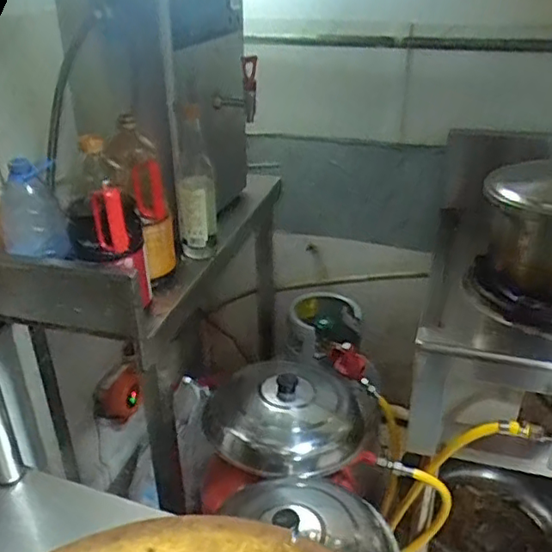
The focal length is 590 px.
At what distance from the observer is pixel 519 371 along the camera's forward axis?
2.995 ft

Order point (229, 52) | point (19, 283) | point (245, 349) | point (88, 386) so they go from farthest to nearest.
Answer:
point (245, 349)
point (88, 386)
point (229, 52)
point (19, 283)

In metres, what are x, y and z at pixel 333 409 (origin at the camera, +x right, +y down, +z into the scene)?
(0.117, 0.274, 1.205)

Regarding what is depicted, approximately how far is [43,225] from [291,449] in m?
0.567

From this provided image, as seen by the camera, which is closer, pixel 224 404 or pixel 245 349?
pixel 224 404

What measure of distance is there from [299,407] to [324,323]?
341 mm

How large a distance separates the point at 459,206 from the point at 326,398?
0.486 meters

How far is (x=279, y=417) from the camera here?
3.568ft

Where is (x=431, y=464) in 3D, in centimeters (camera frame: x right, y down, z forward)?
(28.7, 34.9, 108.5)

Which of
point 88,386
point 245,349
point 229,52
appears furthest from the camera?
point 245,349

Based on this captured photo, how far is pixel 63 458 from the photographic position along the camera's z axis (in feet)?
3.862

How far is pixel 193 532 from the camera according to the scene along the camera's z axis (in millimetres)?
508

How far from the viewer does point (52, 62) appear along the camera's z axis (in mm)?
1068

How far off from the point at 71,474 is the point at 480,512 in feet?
3.515

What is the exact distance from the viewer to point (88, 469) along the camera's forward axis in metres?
1.441

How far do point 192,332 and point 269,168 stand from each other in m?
0.596

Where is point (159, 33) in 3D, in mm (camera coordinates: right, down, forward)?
(-193, -400, 971)

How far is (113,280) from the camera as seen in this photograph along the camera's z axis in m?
0.840

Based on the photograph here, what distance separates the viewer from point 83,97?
111.7 centimetres

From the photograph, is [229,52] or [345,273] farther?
[345,273]

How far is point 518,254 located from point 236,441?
59.8cm

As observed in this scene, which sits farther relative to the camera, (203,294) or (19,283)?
(203,294)

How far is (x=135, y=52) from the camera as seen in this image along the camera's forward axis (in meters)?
1.017
